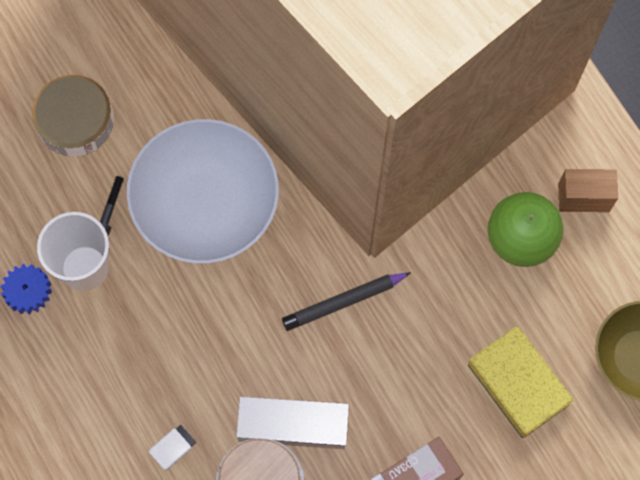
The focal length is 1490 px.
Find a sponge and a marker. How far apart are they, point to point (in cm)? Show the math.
Sponge: pixel (520, 382), depth ~ 153.4 cm
Marker: pixel (342, 300), depth ~ 157.1 cm
Gap in the image plane ~ 20.0 cm
Depth gap = 157.1 - 153.4 = 3.7 cm
Distance = sqrt(gap in the image plane**2 + depth gap**2) = sqrt(20.0**2 + 3.7**2) = 20.3 cm
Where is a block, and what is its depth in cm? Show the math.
Pixel: (293, 422)
Edge pixels: (238, 419), (346, 427)
Apparent span = sqrt((346 - 238)**2 + (427 - 419)**2) = 108 px
Physical span ~ 11.0 cm
Distance from the camera = focal length * physical span / apparent span = 1490 * 11.0 / 108 = 151.8 cm
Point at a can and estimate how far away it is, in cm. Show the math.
Pixel: (73, 115)
Edge pixels: (55, 79), (91, 152)
Apparent span = sqrt((91 - 55)**2 + (152 - 79)**2) = 81 px
Physical span ~ 8.9 cm
Distance from the camera = focal length * physical span / apparent span = 1490 * 8.9 / 81 = 163.7 cm
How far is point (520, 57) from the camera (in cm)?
134.5
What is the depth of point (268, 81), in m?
1.45
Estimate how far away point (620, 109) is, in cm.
165.2
